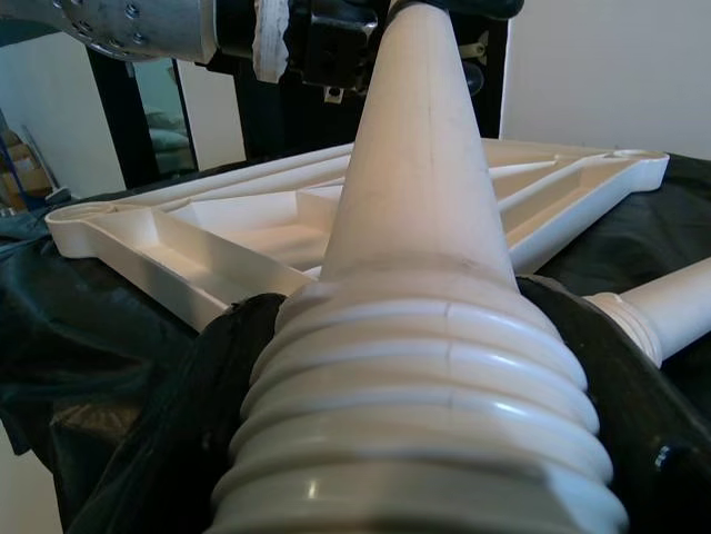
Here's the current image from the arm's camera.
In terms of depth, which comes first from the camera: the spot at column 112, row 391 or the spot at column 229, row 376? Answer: The spot at column 229, row 376.
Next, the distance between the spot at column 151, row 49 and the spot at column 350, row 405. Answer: 22.1 centimeters.
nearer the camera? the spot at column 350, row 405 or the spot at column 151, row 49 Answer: The spot at column 350, row 405.
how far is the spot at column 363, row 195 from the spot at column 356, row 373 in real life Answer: 3.2 centimeters.
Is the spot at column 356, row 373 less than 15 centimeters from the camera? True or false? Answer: True.
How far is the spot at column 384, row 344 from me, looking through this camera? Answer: 6.1 centimeters.
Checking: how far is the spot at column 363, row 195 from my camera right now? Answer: 7.9 centimeters.
